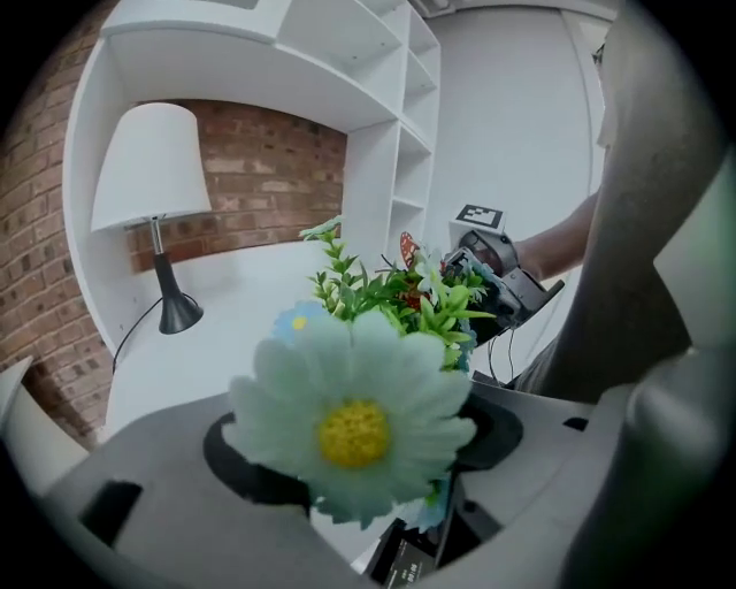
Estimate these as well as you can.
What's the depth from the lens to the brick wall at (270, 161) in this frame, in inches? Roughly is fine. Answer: About 18 in
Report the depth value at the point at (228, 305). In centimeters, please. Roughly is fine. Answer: About 32 cm
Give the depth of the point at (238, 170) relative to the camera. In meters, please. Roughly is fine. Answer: About 0.39 m
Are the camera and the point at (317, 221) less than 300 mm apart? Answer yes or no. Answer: No
